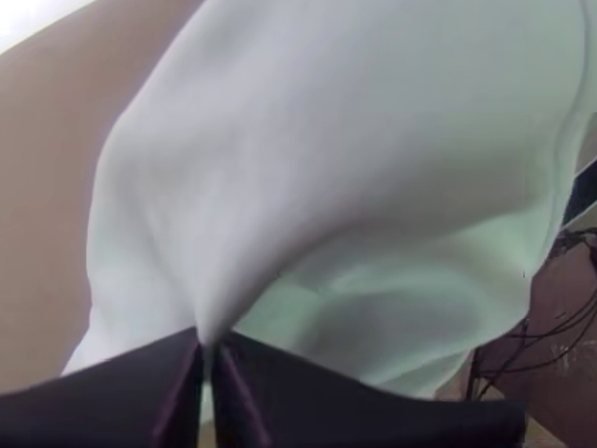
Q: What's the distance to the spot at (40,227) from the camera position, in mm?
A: I'd say 380 mm.
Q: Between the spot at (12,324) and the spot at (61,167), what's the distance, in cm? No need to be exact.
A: About 18 cm, straight-line.
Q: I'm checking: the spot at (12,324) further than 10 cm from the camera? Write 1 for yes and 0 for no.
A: 1
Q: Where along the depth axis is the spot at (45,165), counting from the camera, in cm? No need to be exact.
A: Around 41 cm.
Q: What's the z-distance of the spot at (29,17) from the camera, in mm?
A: Estimated at 701 mm.
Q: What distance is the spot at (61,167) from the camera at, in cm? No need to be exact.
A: Looks like 42 cm.
